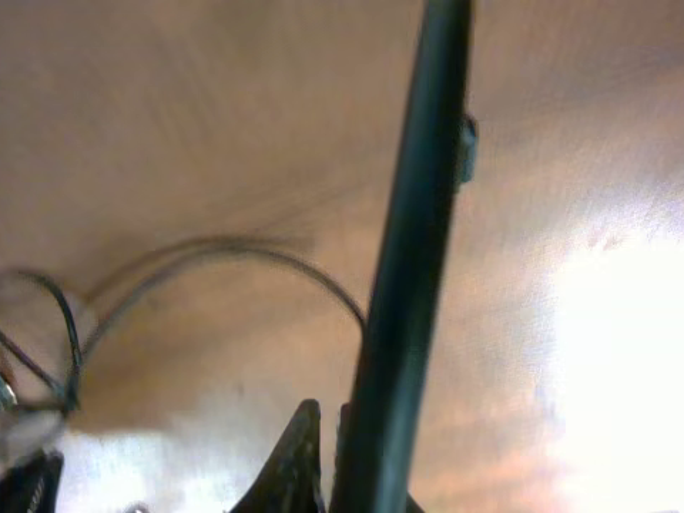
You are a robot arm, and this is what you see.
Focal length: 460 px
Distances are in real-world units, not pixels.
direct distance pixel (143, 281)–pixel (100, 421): 0.145 m
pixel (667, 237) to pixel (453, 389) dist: 0.178 m
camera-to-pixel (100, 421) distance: 0.409 m
